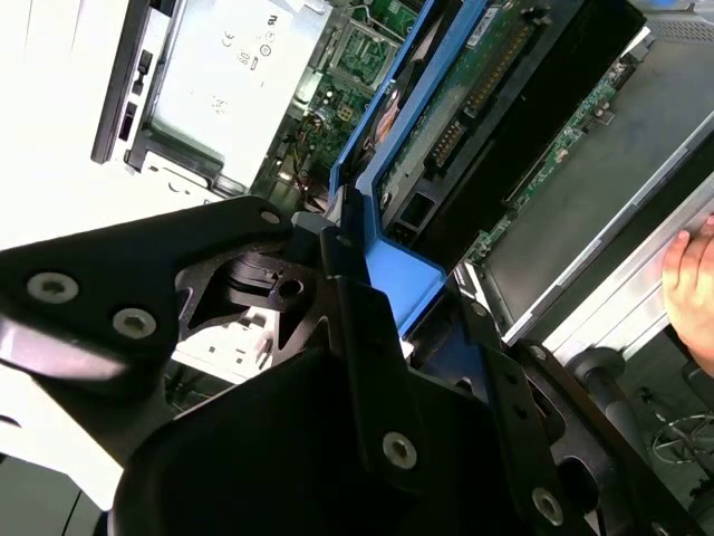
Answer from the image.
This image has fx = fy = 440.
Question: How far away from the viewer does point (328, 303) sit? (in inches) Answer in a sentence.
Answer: Measured from the camera, point (328, 303) is 3.7 inches away.

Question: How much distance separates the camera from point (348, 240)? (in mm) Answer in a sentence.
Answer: Looking through the camera, point (348, 240) is about 118 millimetres away.

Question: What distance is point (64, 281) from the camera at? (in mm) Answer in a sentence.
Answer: The camera is separated from point (64, 281) by 68 millimetres.

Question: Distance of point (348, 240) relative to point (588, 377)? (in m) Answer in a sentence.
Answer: The actual distance between point (588, 377) and point (348, 240) is close to 0.583 metres.

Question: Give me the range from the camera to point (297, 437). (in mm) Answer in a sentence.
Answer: Point (297, 437) appears at a camera distance of 68 millimetres.

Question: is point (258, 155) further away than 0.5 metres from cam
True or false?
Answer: false

